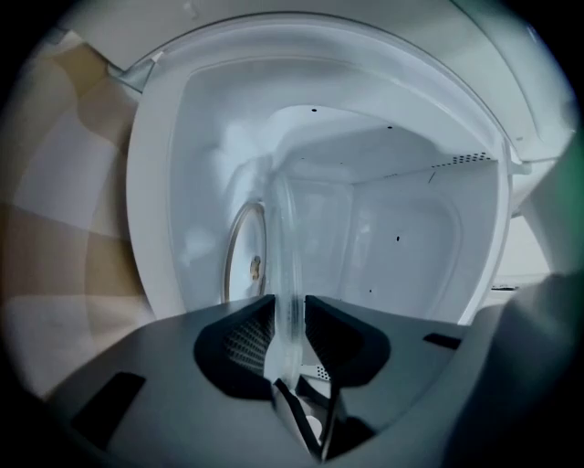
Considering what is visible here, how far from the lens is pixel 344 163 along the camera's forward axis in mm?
192

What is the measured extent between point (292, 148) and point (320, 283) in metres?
0.294

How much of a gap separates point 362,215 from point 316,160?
136 mm

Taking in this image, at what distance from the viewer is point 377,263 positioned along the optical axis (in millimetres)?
210

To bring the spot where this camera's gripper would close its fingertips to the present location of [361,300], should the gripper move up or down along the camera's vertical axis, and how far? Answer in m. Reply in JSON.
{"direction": "down", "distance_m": 0.081}

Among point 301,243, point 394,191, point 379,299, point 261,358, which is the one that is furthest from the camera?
point 301,243

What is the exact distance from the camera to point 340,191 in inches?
10.93

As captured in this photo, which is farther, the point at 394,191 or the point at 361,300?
the point at 361,300

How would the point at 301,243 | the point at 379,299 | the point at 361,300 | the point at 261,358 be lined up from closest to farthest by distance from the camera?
the point at 261,358
the point at 379,299
the point at 361,300
the point at 301,243

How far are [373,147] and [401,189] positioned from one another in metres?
0.066

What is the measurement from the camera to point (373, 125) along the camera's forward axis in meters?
0.082

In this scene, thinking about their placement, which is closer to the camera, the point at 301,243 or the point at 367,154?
the point at 367,154

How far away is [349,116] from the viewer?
78 mm

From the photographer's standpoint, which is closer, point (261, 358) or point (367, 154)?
point (261, 358)

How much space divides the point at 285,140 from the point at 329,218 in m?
0.205

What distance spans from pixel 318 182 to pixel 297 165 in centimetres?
7.0

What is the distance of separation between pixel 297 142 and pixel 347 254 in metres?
0.251

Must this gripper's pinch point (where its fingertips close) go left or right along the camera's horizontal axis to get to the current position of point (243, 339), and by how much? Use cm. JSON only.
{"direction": "left", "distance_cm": 3.3}

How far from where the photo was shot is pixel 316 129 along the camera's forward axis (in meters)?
0.108

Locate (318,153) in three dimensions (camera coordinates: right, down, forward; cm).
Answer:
(3.5, -10.6, 16.9)

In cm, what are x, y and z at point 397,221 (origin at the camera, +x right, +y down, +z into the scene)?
(14.5, -1.4, 16.3)

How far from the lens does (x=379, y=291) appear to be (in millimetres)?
194

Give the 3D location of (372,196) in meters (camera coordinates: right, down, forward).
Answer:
(0.138, -0.060, 0.212)

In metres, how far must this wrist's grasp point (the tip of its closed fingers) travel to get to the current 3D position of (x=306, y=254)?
0.207

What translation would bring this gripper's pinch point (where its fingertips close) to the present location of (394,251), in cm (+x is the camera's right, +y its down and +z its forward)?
(13.9, -2.5, 6.0)

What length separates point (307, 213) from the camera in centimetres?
29.8

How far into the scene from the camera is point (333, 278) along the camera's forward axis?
32.1cm
